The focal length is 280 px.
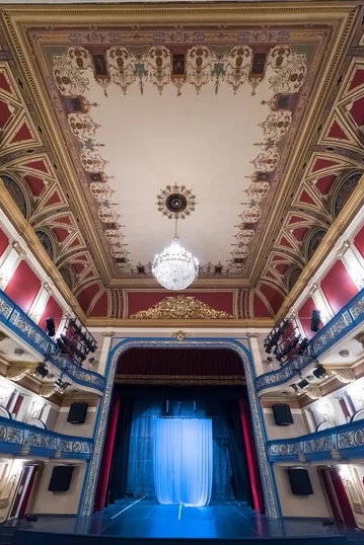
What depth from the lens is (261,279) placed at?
11923 mm

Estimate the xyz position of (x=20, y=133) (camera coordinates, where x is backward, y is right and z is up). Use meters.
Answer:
(-6.82, -3.87, 3.33)

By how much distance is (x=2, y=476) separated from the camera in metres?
7.39

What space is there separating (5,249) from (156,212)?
4473mm

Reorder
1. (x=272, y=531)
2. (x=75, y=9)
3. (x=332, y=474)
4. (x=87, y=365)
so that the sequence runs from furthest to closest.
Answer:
1. (x=87, y=365)
2. (x=332, y=474)
3. (x=272, y=531)
4. (x=75, y=9)

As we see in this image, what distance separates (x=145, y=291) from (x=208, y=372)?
4.55 metres

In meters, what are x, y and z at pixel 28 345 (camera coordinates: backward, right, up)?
(-7.33, -4.08, -1.97)

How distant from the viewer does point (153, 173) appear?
805cm

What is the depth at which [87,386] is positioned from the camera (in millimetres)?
9773

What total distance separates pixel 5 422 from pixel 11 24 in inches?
305

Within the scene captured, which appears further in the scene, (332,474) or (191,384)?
(191,384)

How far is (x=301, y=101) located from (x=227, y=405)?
1328 centimetres

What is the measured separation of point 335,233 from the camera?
796cm

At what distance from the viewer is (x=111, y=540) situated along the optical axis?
5456mm

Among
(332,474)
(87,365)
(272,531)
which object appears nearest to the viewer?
(272,531)

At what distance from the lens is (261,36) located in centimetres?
572

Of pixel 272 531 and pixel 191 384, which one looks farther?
pixel 191 384

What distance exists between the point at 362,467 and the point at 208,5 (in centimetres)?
1103

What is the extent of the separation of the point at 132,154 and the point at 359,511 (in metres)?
11.2

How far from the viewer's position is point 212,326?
467 inches

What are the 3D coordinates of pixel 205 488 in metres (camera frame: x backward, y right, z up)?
(-12.54, 1.08, -10.01)

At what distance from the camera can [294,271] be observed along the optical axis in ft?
35.8

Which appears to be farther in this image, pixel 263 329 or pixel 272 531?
pixel 263 329
